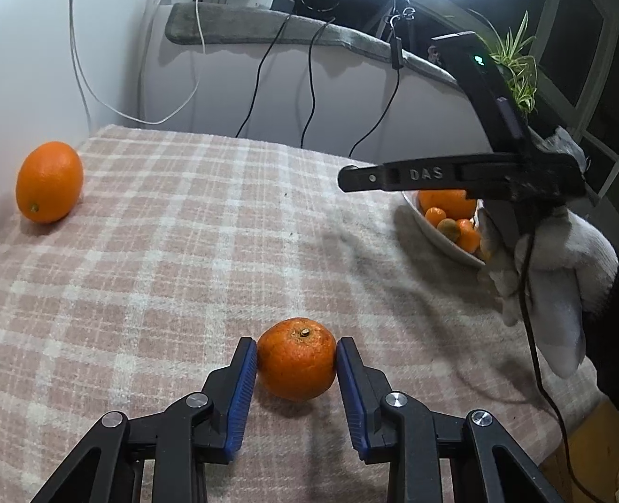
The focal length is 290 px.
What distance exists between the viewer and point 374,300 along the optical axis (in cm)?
20.1

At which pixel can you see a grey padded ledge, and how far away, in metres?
[255,29], 0.380 metres

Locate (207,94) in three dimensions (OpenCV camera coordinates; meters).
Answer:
(-0.182, -0.294, 0.454)

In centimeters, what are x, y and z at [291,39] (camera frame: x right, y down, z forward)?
(-2.5, -36.9, 40.2)

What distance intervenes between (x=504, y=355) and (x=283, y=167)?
0.954 ft

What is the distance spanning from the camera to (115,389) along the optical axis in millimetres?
105

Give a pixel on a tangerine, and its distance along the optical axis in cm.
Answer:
(296,358), 11.0 cm

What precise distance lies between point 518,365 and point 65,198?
403 millimetres

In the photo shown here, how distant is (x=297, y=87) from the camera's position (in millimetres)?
475

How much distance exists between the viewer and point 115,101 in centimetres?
33.7

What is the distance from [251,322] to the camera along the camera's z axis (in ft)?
0.528

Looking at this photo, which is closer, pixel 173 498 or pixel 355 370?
pixel 173 498

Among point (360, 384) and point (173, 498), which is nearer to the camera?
point (173, 498)

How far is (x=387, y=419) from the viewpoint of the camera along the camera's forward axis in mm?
69

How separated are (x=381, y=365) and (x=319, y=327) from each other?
0.215 ft

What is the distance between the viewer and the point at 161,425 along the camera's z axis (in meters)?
0.058

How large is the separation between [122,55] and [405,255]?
49.4 cm

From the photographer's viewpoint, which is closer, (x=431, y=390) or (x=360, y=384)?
(x=360, y=384)

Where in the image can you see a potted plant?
[515,65]

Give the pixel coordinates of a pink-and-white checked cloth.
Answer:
[190,240]

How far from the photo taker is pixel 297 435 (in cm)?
11.8
